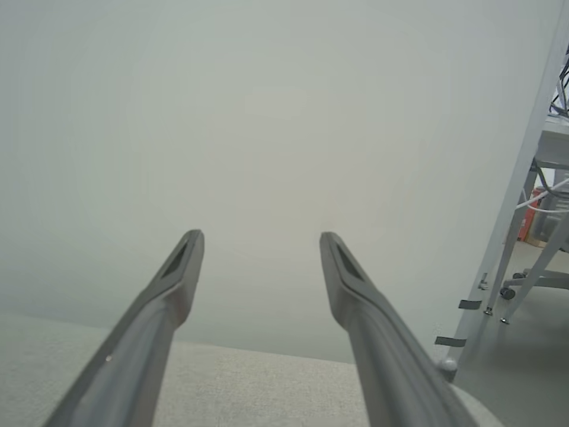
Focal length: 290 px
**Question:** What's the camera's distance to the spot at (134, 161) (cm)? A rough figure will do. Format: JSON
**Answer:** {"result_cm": 55}

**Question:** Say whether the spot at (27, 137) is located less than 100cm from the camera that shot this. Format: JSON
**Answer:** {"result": true}

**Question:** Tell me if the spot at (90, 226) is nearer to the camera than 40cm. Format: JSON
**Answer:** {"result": false}

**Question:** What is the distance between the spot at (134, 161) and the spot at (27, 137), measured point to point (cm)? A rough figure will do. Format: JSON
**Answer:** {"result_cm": 24}

